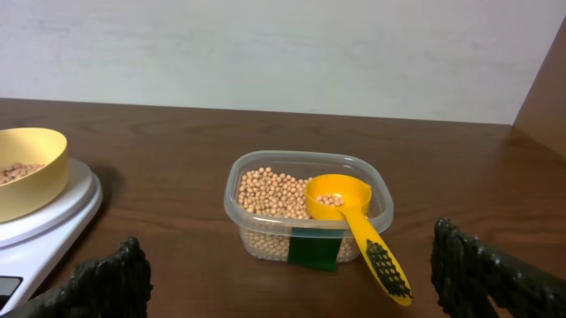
### How much left-right adjustment before the fingers are lined up with the scoop @ (355,220) in centimeters? No need to be exact. Number only. Positive means right.
6

### Find the left/right offset of the tub @ (256,231) relative to the tips of the gripper. (Unit: centimeters) No need to be exact. Number only. Count right as positive.
-2

### Looking down the gripper's axis, how far ahead of the tips is the scoop @ (355,220) in centimeters? No need to be exact. Number only.
12

### Tell me whether the jaws would still fall short of the tub @ (256,231) once pushed 8 cm along their axis.
yes

